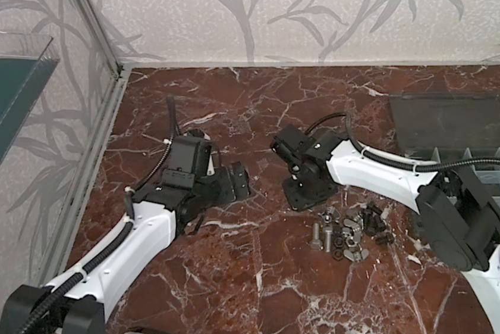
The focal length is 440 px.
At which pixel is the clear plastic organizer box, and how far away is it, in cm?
(443, 128), 110.4 cm
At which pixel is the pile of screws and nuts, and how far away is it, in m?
(347, 234), 0.912 m
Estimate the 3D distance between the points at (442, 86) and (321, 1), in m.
0.403
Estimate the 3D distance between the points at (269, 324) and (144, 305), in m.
0.244
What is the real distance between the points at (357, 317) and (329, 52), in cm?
69.9
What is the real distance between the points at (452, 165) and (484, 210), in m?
0.085
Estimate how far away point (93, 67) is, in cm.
118.7
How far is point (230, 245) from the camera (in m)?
0.911
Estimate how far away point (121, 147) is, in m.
1.070
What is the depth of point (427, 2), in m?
1.127
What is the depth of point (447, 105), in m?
1.153
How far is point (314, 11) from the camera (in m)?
1.144
